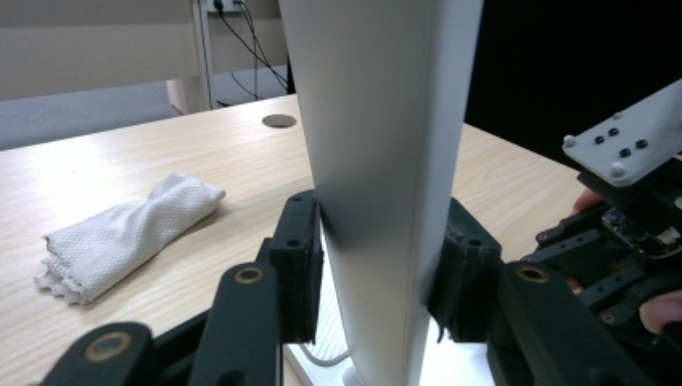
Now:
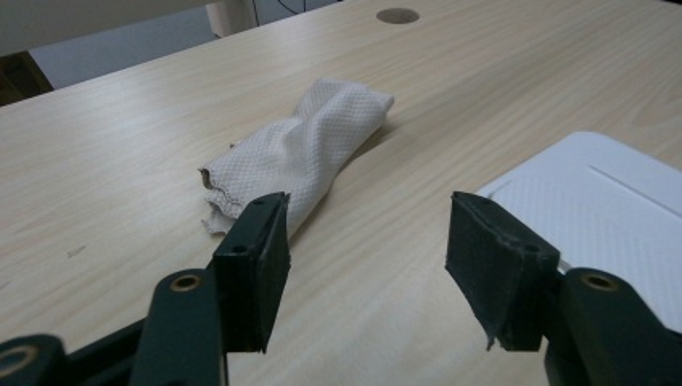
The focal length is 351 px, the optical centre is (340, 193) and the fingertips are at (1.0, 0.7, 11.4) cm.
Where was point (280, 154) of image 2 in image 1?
[120, 228]
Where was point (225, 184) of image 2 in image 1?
[62, 249]
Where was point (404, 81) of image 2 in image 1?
[256, 175]
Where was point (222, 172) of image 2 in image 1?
[62, 241]
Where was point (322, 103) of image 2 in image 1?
[168, 191]
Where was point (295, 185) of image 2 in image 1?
[118, 253]
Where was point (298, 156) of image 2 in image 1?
[128, 232]
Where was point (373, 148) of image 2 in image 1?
[204, 228]
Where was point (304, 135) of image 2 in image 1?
[137, 216]
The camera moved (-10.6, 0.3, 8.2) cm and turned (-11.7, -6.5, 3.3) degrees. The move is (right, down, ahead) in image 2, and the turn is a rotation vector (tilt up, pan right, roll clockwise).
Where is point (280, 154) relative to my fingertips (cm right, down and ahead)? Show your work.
Match in image 1: (120, 228)
Lens distortion: small
Corrected for the turn = (120, 228) rotated by (11.7, 6.5, -3.3) degrees = (173, 167)
Shift in x = 173 - 280 = -107 px
Pixels from centre = 173 - 340 = -167 px
Depth = (focal length * move right - pixels from centre * move ahead) / shift = (351 * (-10.6) - (-167) * 8.2) / (-107) = (-3720.6 - (-1369.4)) / (-107) = -2351.2 / (-107) = 22.0 cm
Right of the camera = (x - centre x) * depth / focal length = (280 - 340) * 22.0 / 351 = -3.8 cm
Down from the camera = (y - centre y) * depth / focal length = (154 - 193) * 22.0 / 351 = -2.4 cm
Offset = (right, down, depth) - fingertips = (-3.8, -2.4, 22.0) - (1.0, 0.7, 11.4) = (-4.8, -3.1, 10.6) cm
Between the fingers? no
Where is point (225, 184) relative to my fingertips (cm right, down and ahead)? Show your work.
Match in image 1: (62, 249)
Lens distortion: small
Corrected for the turn = (62, 249) rotated by (11.7, 6.5, -3.3) degrees = (126, 189)
Shift in x = 126 - 225 = -99 px
Pixels from centre = 126 - 340 = -214 px
Depth = (focal length * move right - pixels from centre * move ahead) / shift = (351 * (-10.6) - (-214) * 8.2) / (-99) = (-3720.6 - (-1754.8)) / (-99) = -1965.8 / (-99) = 19.9 cm
Right of the camera = (x - centre x) * depth / focal length = (225 - 340) * 19.9 / 351 = -6.5 cm
Down from the camera = (y - centre y) * depth / focal length = (184 - 193) * 19.9 / 351 = -0.5 cm
Offset = (right, down, depth) - fingertips = (-6.5, -0.5, 19.9) - (1.0, 0.7, 11.4) = (-7.5, -1.2, 8.5) cm
Between the fingers? no
